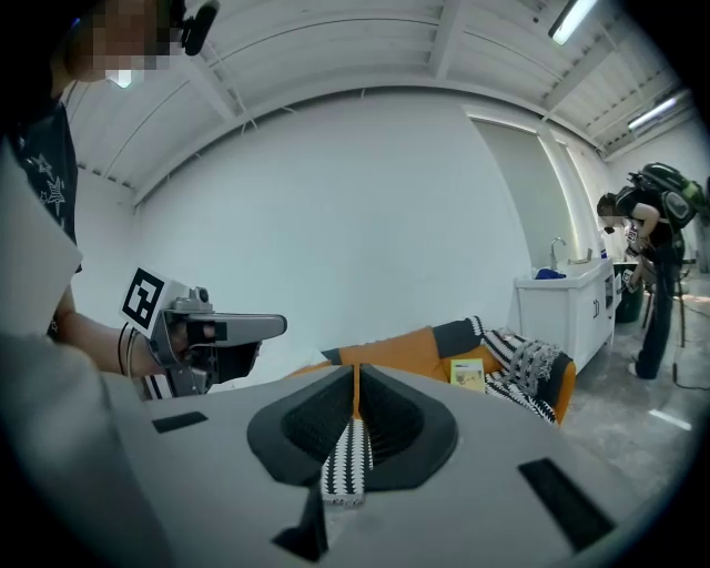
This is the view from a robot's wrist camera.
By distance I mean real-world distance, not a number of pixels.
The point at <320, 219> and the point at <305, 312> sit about 609 millimetres from each other.
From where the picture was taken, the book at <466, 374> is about 667 millimetres away.
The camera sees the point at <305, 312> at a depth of 1026 millimetres.
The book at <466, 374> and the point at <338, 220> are 1127 millimetres apart.
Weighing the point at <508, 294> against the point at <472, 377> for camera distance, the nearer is the point at <472, 377>.
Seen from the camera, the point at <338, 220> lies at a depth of 1030 millimetres.
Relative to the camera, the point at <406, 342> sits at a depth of 852 millimetres.
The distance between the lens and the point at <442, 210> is 991 millimetres.
